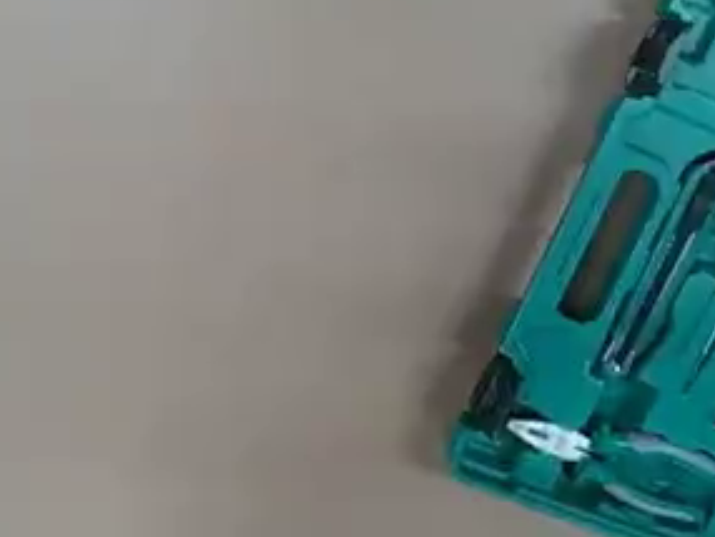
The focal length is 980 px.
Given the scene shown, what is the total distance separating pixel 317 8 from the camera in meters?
0.587

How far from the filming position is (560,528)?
2.289ft

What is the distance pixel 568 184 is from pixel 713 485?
23.2cm

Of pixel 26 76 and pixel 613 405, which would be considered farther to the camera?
pixel 613 405

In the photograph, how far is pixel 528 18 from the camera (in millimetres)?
602

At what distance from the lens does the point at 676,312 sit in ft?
2.072

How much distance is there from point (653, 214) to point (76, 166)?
1.180 feet

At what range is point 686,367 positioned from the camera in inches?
25.30

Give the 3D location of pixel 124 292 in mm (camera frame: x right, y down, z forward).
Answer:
(-150, 15, 621)

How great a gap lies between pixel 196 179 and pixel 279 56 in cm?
9.2

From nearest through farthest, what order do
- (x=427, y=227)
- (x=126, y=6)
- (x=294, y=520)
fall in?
(x=126, y=6)
(x=427, y=227)
(x=294, y=520)

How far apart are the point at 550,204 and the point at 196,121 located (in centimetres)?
23.2

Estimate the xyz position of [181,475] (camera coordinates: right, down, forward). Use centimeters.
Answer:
(-12.0, 14.1, 65.8)

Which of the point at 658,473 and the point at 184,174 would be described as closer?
the point at 184,174

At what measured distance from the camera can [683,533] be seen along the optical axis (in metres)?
0.680

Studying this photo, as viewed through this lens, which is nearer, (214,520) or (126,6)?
(126,6)

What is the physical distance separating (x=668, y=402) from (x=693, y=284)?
81 millimetres

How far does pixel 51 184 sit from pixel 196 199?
9.1 centimetres

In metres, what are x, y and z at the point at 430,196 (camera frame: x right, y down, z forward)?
(0.046, -0.046, 0.626)

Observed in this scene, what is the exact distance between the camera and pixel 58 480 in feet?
2.134

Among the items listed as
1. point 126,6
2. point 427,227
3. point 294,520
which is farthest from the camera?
point 294,520

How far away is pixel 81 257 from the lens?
0.612 metres

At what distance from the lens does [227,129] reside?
0.600 meters
